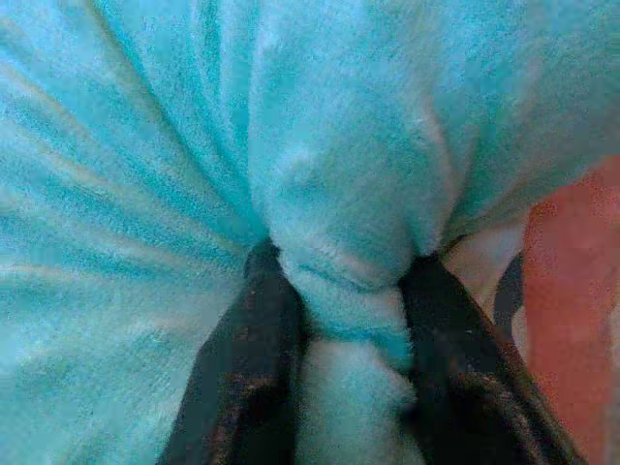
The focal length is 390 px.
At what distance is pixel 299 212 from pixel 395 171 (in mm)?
17

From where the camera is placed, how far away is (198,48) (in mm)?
75

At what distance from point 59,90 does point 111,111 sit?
0.014 metres

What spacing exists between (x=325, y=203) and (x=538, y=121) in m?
0.037

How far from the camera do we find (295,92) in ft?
0.206

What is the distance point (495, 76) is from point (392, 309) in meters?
0.041

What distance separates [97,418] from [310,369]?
0.141 feet

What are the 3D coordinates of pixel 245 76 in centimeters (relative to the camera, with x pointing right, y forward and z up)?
(-1.1, 6.9, 2.7)

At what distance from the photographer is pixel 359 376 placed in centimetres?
6.6

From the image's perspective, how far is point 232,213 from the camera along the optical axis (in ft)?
0.301

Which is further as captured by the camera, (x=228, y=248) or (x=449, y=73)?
(x=228, y=248)

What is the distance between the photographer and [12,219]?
89mm

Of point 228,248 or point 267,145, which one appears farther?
point 228,248

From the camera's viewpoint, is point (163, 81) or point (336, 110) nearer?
point (336, 110)

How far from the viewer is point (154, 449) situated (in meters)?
0.070

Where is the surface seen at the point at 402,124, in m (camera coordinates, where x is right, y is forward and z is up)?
(0.014, 0.059, 0.016)

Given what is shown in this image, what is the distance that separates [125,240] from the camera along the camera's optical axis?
9.0cm

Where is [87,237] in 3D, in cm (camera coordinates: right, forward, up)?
(-5.1, 8.9, -0.2)

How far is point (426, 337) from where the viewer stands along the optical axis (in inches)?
2.55

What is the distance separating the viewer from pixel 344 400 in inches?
2.56

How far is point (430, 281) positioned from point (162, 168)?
0.062 meters
